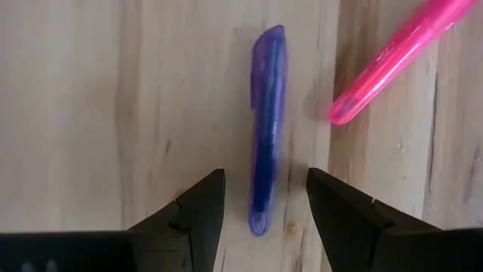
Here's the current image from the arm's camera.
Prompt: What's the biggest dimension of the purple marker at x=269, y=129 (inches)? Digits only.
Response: 4

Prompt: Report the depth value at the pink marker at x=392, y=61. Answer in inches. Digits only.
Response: 4

